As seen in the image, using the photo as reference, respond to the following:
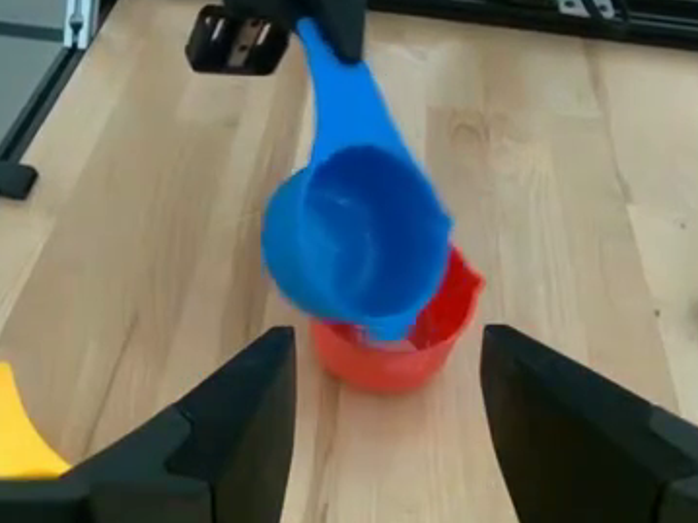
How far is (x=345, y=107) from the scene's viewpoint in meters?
0.27

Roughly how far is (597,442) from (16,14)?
2229 millimetres

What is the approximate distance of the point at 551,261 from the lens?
0.41 meters

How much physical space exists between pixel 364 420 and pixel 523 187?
21.1 centimetres

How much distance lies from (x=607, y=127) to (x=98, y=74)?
1.309ft

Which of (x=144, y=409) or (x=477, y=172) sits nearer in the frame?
(x=144, y=409)

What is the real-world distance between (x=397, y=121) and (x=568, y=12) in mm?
210

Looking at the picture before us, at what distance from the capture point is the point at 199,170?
0.42 m

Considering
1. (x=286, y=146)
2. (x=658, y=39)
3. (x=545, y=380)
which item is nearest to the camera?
(x=545, y=380)

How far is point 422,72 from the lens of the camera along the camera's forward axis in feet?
1.69

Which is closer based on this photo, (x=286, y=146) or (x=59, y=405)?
(x=59, y=405)

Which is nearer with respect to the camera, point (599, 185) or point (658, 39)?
point (599, 185)

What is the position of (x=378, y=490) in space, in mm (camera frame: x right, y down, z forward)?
(14, 110, 305)

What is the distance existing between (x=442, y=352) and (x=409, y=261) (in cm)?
6.2

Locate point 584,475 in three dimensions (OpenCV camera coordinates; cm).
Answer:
(2.7, 2.4, 7.3)

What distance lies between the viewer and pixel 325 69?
272 mm

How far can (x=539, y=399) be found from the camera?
8.3 centimetres

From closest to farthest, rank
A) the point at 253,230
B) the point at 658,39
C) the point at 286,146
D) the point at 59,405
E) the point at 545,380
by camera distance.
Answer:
the point at 545,380 → the point at 59,405 → the point at 253,230 → the point at 286,146 → the point at 658,39

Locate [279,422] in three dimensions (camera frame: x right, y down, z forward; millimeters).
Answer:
(-10, 22, 87)

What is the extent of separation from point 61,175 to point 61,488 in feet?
1.37

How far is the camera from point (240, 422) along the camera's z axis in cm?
7.0

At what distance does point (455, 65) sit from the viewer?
1.726 feet

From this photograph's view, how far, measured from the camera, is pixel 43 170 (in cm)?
41.1
